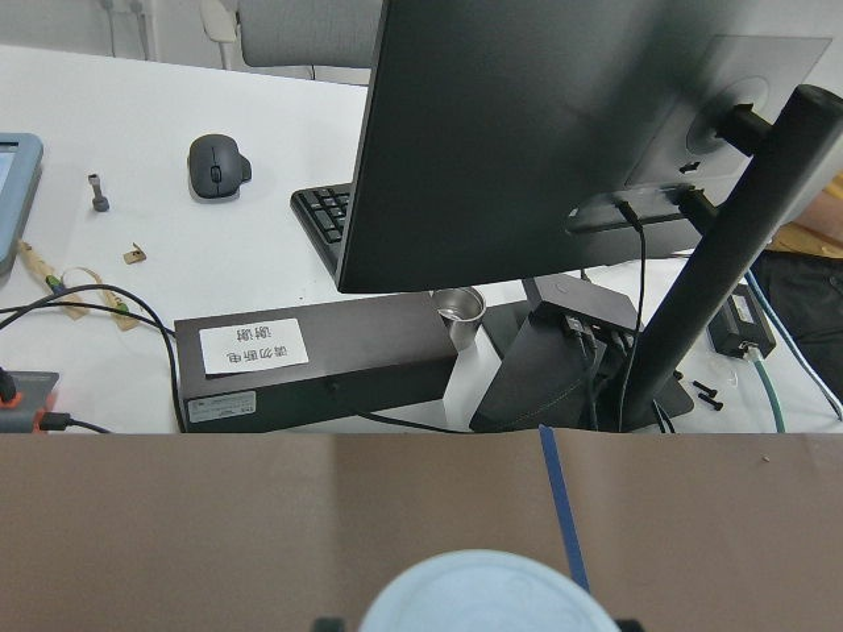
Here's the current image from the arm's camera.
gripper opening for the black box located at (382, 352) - 99 mm
